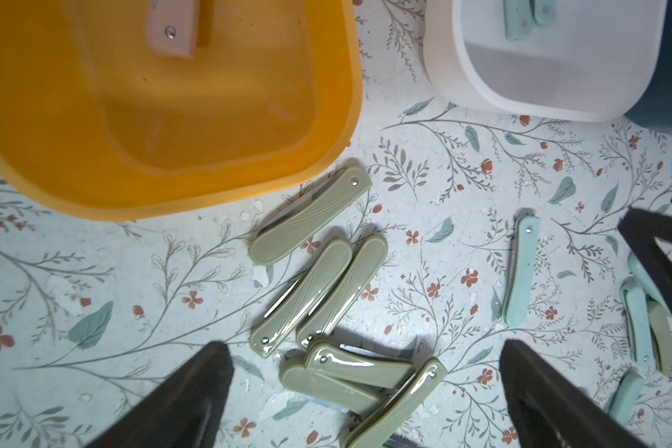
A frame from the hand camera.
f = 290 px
does the tool need to go right to center on the green knives located at x=300, y=294
Yes or no? no
Check: the loose teal knives located at x=637, y=320 lies to the left of the end effector? Yes or no? no
What distance separates the green knives located at x=300, y=294 from the camera? 21.5 cm
how far is the loose teal knives located at x=637, y=320 in front of gripper along the direction its pointing 15.0 cm
